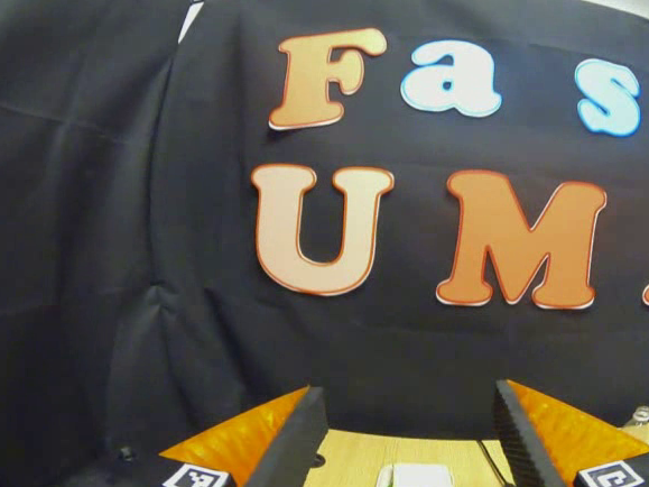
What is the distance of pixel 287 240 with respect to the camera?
0.783m

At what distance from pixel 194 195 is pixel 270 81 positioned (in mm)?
367

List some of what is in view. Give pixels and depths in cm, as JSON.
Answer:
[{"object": "sandwich", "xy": [418, 483], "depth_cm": 47.4}]

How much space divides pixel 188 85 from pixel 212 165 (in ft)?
0.873

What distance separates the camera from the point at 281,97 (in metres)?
0.798

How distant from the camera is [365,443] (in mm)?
660

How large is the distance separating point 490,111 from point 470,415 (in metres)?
0.776

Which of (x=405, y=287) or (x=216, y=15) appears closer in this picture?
(x=405, y=287)

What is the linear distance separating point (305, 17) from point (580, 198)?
873 millimetres

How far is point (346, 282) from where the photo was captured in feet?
2.448

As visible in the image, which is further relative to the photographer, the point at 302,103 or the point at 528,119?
the point at 302,103

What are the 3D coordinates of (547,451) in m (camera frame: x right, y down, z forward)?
(0.054, 0.065, 0.066)

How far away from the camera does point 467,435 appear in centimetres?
68.0

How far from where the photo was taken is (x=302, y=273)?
2.545 ft

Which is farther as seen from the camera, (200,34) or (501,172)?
(200,34)

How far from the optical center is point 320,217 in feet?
2.502

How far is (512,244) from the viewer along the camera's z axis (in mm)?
637

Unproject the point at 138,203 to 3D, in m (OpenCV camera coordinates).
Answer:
(-0.431, -0.094, 0.737)
